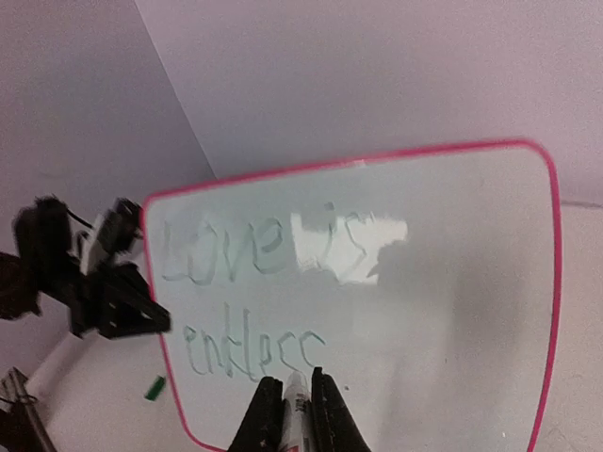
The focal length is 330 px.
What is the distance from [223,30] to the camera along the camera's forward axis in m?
0.582

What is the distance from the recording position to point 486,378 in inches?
7.42

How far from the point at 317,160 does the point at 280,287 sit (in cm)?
50.4

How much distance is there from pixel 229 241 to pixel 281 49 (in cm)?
46.2

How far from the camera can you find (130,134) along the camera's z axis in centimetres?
69.9

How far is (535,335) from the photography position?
0.174m

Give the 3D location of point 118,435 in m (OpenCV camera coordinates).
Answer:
(-0.254, 0.300, 0.353)

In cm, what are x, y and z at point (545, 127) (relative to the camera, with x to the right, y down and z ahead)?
(40.0, -15.8, 39.4)

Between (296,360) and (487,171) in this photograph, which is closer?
(487,171)

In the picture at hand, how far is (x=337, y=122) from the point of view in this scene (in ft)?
2.003

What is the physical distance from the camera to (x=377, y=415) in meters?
0.221

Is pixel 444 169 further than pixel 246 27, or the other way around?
pixel 246 27

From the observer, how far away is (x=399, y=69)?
1.558ft

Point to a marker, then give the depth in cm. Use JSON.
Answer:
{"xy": [296, 416], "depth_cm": 7.2}

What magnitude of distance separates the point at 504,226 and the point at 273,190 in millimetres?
165

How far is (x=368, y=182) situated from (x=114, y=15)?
31.04 inches

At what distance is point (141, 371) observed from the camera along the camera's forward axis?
44.0cm

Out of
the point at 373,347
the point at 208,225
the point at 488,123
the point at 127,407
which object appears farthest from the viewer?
the point at 488,123
